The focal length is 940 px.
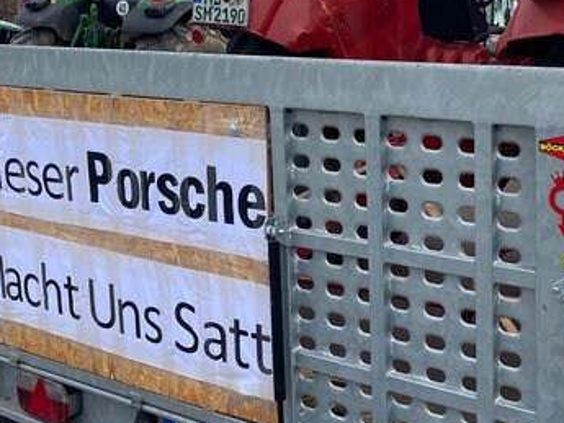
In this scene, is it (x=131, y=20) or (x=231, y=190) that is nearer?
(x=231, y=190)

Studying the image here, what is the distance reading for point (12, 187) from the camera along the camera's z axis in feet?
10.8

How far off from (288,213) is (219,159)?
0.90 feet

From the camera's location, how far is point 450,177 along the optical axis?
87.4 inches

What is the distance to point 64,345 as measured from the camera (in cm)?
326

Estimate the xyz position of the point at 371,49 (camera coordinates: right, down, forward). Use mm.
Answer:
(381, -685, 3985)

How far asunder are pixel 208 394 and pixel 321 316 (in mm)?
524

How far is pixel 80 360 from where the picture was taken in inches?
127

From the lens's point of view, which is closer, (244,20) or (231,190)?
(231,190)

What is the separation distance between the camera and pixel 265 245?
2.59 meters

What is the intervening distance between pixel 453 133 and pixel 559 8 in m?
0.96

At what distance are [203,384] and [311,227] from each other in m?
0.67

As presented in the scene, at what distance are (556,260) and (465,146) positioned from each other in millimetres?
354

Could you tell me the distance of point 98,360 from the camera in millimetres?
3154

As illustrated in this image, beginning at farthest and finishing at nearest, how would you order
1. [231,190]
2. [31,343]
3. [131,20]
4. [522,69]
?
[131,20]
[31,343]
[231,190]
[522,69]

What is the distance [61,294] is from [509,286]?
5.40 ft

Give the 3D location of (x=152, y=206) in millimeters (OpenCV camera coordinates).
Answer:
(-380, -14, 2857)

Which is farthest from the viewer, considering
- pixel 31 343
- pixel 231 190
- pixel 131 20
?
pixel 131 20

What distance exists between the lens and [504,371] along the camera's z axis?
221cm

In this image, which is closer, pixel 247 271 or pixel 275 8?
pixel 247 271

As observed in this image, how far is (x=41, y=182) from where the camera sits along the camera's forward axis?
3181mm

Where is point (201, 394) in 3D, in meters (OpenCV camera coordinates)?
(-0.24, 0.55, 2.86)

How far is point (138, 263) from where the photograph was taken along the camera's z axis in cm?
295
